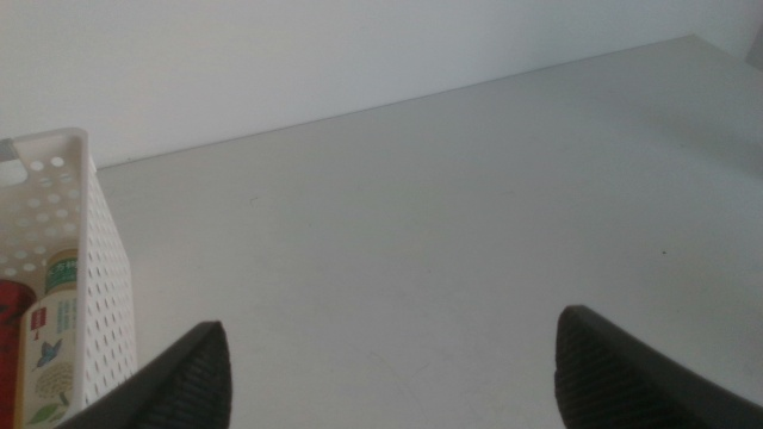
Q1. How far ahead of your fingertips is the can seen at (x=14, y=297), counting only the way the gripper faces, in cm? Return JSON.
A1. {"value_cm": 28.8}

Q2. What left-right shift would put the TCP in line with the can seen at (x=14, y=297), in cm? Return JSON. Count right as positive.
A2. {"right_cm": -30.2}

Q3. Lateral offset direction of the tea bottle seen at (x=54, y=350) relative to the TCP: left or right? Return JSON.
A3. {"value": "left"}

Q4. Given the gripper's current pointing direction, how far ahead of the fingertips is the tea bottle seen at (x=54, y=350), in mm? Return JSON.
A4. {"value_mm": 211}

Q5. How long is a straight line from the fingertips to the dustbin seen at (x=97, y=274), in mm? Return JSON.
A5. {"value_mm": 293}

